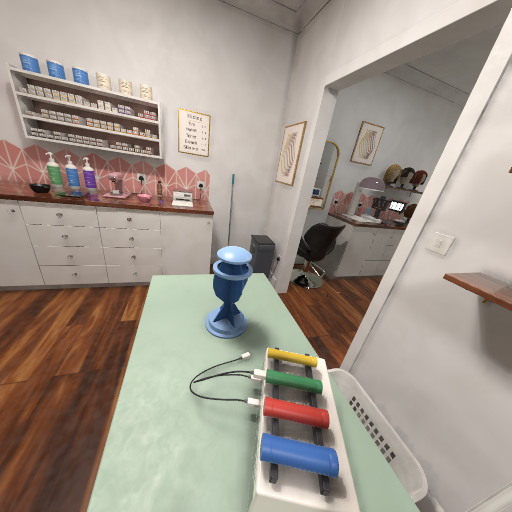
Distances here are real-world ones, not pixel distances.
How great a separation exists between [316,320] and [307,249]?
36.12 inches

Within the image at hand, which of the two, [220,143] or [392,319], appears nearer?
[392,319]

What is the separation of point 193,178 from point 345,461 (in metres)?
2.53

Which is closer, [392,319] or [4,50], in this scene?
[392,319]

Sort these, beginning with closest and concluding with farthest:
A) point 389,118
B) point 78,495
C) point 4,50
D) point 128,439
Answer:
point 128,439, point 78,495, point 4,50, point 389,118

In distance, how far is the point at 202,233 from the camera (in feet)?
6.87

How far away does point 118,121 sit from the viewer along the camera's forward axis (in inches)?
75.95

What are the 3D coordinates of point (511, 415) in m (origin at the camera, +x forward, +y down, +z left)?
(0.697, 0.558, -0.894)

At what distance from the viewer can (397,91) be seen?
2.62m

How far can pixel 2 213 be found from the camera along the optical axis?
155.0 centimetres

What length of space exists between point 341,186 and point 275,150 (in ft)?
3.89

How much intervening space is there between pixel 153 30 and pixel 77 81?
79.5cm

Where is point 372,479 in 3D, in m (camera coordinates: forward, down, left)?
(0.442, 0.496, -0.259)

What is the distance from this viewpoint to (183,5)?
173.6 centimetres

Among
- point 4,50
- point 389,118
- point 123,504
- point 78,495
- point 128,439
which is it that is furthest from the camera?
point 389,118

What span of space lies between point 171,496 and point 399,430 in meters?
1.24

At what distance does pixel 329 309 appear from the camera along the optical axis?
2.35 meters

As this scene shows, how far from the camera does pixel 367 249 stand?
9.547ft

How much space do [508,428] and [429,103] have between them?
383.6cm

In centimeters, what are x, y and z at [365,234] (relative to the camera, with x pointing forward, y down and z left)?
(276.9, -29.9, -152.2)

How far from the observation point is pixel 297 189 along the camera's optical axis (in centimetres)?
201.9

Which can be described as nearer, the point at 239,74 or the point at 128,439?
the point at 128,439

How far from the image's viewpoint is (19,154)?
6.000 feet
